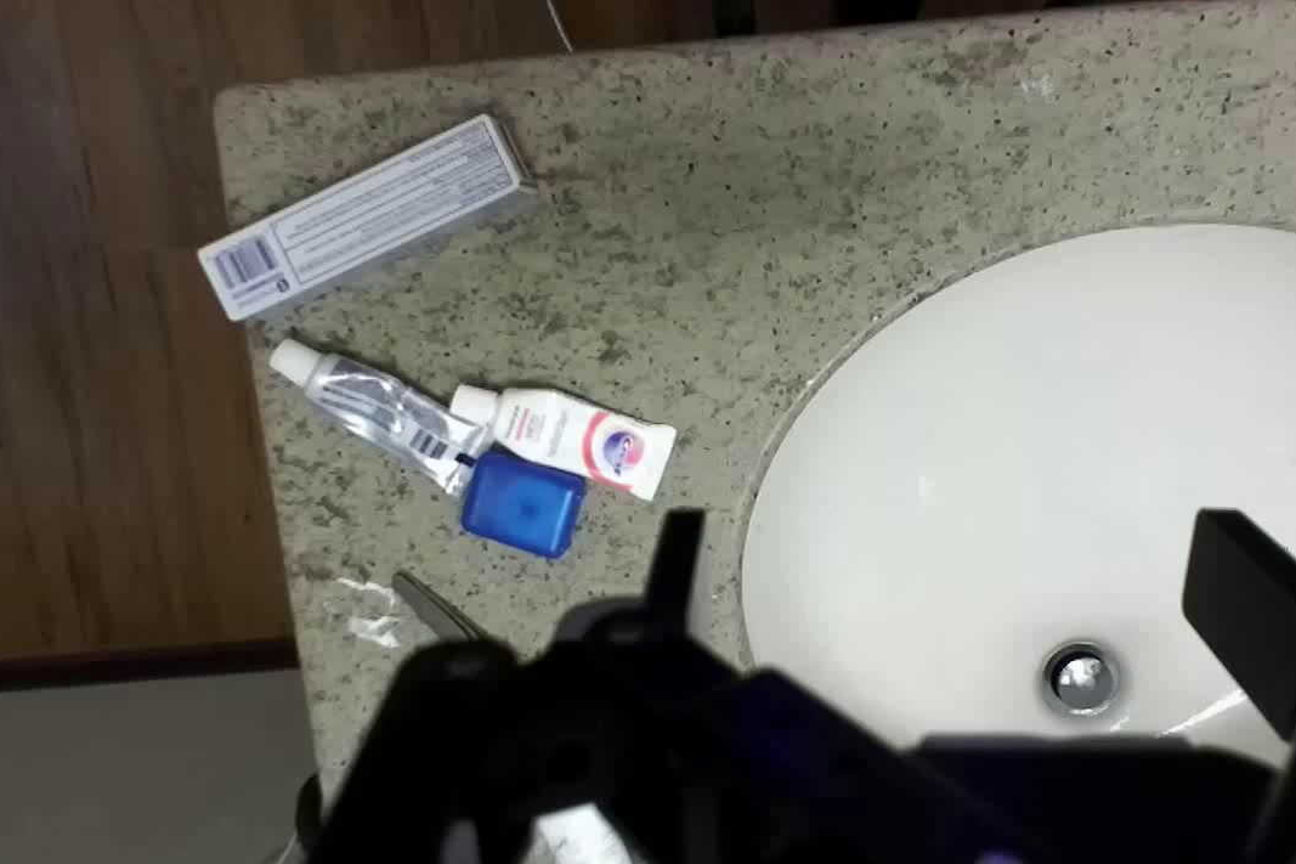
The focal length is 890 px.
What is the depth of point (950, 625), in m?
0.451
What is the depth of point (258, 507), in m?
1.215
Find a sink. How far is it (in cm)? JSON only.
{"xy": [1024, 462], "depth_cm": 43.8}
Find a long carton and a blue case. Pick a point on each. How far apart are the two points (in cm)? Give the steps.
Long carton: pixel (366, 218), depth ≈ 38.9 cm
Blue case: pixel (525, 504), depth ≈ 41.5 cm
Gap in the image plane ≈ 14.1 cm
Depth gap = 41.5 − 38.9 = 2.6 cm
Total distance = √(gap in the image plane² + depth gap²) = √(14.1² + 2.6²) = 14.3 cm
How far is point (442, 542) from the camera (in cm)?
43.4
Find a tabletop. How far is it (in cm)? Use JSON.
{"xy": [720, 231], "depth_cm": 40.9}
